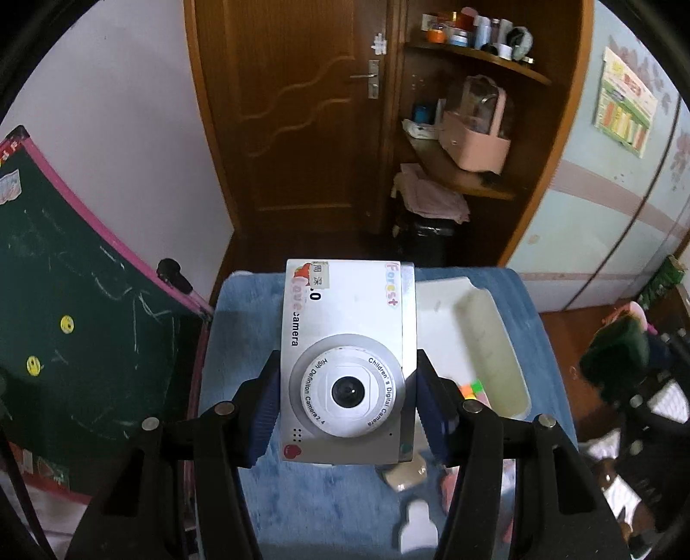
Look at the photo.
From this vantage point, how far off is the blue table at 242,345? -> About 16.5in from the camera.
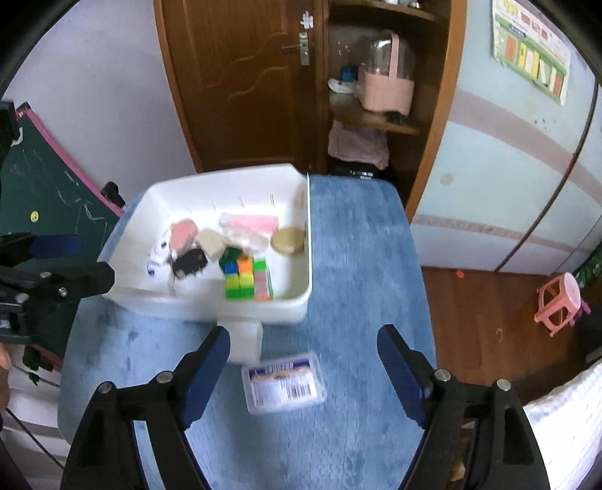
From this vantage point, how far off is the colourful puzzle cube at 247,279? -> About 10.8in from the camera.
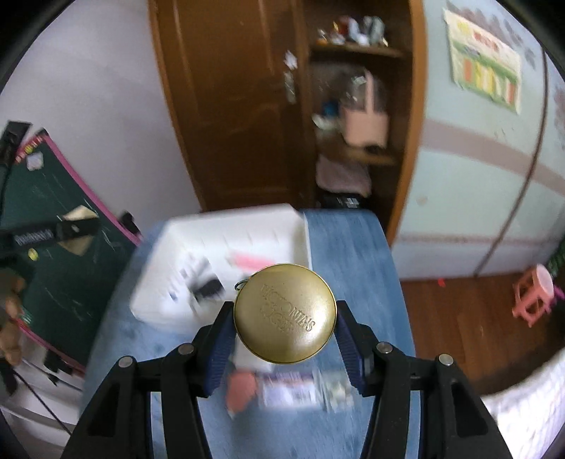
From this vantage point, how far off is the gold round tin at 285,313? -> About 4.0in from the camera.
